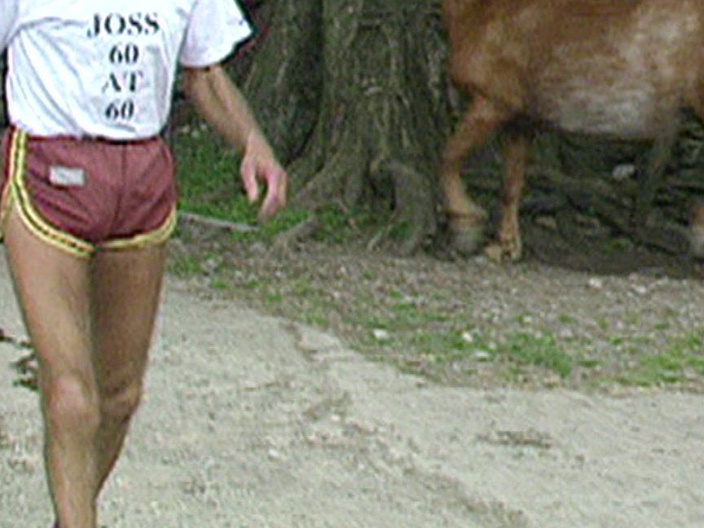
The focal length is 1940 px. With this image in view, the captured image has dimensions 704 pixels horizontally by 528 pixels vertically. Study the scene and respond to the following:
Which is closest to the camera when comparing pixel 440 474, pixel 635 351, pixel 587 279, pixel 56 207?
pixel 56 207

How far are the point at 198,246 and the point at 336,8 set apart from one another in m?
1.72

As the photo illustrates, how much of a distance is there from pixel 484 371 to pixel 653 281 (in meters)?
2.07

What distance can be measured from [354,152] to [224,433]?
13.0 feet

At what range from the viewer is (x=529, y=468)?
588cm

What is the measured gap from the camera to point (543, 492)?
5637mm

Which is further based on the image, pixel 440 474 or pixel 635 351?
pixel 635 351

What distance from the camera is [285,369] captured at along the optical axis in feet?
22.8

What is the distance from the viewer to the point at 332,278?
28.1ft

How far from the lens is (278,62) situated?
10439mm

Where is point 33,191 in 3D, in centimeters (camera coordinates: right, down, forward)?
(-69, -16, 418)

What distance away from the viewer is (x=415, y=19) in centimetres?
1019

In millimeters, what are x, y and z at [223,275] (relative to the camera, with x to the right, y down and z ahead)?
(-573, 53, 8634)

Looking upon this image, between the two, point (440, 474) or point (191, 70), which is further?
point (440, 474)

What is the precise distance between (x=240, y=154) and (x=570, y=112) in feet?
16.7

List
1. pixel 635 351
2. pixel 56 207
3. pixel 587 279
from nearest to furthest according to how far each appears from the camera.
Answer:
pixel 56 207, pixel 635 351, pixel 587 279

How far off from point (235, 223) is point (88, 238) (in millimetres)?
5278

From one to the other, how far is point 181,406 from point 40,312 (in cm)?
231

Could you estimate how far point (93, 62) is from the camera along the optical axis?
416 centimetres

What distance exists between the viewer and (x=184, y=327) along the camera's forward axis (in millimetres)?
7550

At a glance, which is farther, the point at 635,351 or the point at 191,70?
the point at 635,351

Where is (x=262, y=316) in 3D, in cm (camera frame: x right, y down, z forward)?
(-36, 21, 786)

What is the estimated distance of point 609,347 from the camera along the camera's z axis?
7525 millimetres
